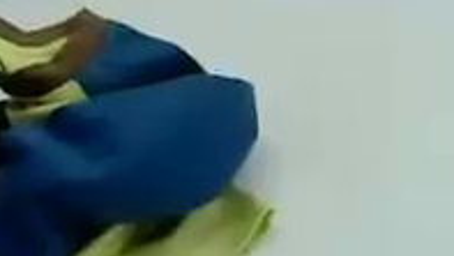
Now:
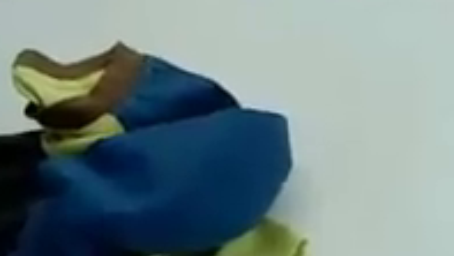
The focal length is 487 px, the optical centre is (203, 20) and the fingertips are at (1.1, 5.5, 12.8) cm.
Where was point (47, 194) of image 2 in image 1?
[9, 162]
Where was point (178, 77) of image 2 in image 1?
[142, 42]
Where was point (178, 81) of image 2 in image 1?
[142, 47]
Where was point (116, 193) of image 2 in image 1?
[79, 160]
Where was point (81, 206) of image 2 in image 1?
[44, 174]
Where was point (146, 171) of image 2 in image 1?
[109, 138]
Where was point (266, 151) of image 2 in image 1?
[231, 117]
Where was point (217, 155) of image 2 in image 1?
[182, 122]
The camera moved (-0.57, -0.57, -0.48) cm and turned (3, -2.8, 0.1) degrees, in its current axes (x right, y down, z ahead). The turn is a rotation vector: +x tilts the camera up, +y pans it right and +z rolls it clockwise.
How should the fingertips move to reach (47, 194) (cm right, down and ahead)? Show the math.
Same point in image 1: (9, 162)
Lens distortion: too large to triangulate
Depth by eye ≈ 21.2 cm
Right of the camera ≈ -7.4 cm
Down from the camera ≈ 8.2 cm
From the fingertips = (right, down, depth) - fingertips = (-7.4, 8.2, 21.2) - (1.1, 5.5, 12.8) = (-8.5, 2.7, 8.4) cm
Would closing now pinch that exact spot? no
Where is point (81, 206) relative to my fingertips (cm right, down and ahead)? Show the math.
Same point in image 1: (44, 174)
Lens distortion: too large to triangulate
Depth by eye ≈ 19.6 cm
Right of the camera ≈ -5.3 cm
Down from the camera ≈ 8.1 cm
From the fingertips = (right, down, depth) - fingertips = (-5.3, 8.1, 19.6) - (1.1, 5.5, 12.8) = (-6.4, 2.6, 6.8) cm
Would closing now pinch that exact spot? no
